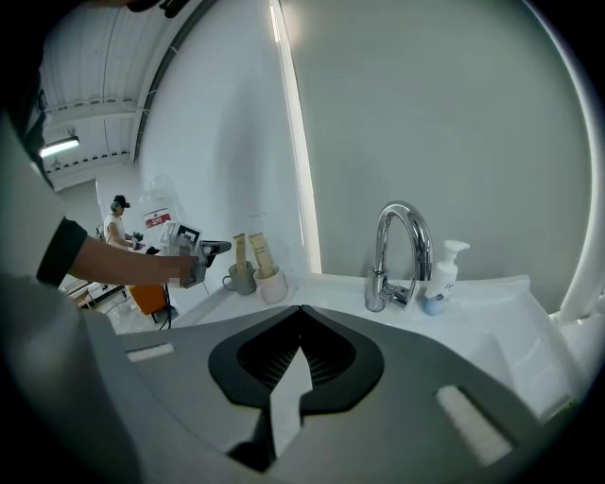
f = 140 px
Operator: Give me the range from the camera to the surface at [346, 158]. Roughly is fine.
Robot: 42cm.
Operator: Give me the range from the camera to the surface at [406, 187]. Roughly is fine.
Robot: 36cm.
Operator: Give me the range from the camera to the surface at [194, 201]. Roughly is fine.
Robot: 67cm.
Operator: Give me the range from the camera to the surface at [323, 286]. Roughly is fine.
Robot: 41cm.
